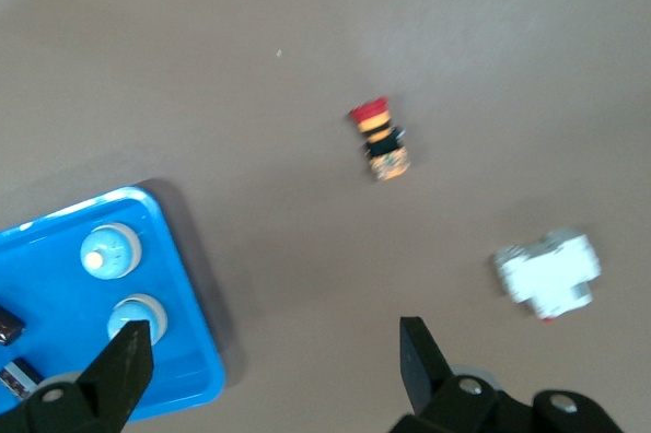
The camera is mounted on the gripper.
Distance, please: fingertips to the white block at pixel [548, 273]. Roughly is fine. -> 35 cm
